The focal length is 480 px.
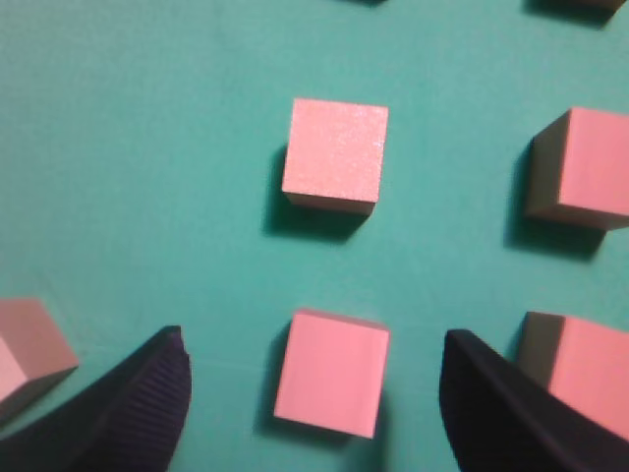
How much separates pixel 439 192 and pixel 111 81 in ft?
0.44

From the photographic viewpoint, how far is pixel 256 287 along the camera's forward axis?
0.583 feet

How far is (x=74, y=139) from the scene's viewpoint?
0.615 feet

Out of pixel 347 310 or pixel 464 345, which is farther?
pixel 347 310

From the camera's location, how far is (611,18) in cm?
18.5

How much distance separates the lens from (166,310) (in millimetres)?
178

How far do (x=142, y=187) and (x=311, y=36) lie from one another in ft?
0.29

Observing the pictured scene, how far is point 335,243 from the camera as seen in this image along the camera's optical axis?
0.18 metres

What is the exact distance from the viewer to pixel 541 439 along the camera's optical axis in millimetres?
73

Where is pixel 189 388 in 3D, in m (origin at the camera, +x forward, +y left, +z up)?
(0.118, 0.031, -0.042)

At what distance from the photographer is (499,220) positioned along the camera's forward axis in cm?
17.7

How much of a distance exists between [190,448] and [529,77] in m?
0.18

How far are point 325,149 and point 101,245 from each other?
0.09 metres

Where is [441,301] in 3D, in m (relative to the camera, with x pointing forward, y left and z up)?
(0.174, -0.045, -0.030)

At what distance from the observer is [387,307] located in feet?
0.57

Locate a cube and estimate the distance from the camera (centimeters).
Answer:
(331,372), 14.4 centimeters

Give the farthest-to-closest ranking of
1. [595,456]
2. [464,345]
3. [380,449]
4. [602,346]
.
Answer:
[380,449] > [602,346] > [464,345] > [595,456]

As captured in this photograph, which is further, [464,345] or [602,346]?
[602,346]
